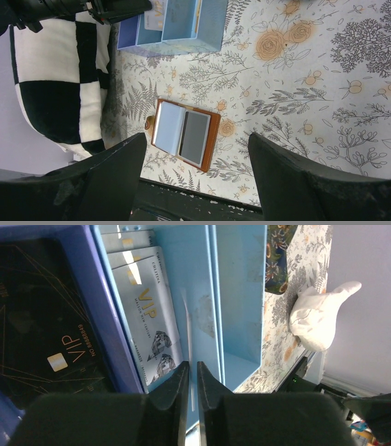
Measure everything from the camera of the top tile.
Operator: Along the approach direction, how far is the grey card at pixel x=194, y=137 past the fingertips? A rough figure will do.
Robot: About 0.11 meters, forward only.
